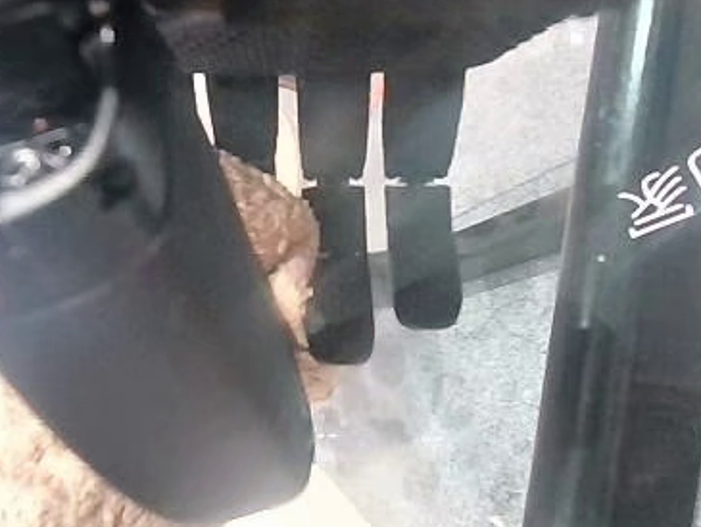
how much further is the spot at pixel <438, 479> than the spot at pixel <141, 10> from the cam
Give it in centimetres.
25.5 cm

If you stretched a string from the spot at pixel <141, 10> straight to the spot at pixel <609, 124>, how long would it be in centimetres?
25.1 cm

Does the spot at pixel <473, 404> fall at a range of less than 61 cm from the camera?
Yes

